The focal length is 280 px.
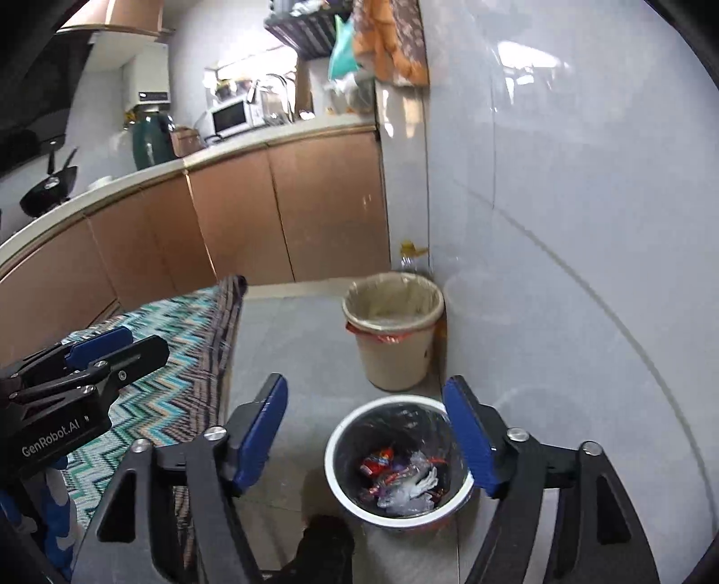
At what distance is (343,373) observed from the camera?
0.91 meters

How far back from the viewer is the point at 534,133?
173mm

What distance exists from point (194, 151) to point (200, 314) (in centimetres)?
135.7

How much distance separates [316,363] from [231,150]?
946 mm

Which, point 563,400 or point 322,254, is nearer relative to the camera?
point 563,400

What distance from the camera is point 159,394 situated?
267 mm

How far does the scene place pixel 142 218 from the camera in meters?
0.76

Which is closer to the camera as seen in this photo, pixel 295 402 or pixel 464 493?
pixel 464 493

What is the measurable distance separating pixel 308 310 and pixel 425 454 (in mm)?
874

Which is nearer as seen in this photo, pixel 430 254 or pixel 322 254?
pixel 430 254

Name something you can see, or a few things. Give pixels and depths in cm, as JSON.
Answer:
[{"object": "white-rimmed bin", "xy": [331, 454], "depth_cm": 40.3}, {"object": "beige bin", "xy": [393, 335], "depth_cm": 64.0}]

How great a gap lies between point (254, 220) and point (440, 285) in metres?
0.84

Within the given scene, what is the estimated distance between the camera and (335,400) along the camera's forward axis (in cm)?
81.1

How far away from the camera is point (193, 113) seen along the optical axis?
1.22 m

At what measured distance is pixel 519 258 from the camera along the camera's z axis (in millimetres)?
252

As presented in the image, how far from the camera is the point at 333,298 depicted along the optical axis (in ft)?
4.22

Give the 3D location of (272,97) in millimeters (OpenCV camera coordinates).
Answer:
(-540, -1205, 1197)

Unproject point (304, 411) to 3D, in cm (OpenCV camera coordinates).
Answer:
(-19.0, 31.9, 78.6)
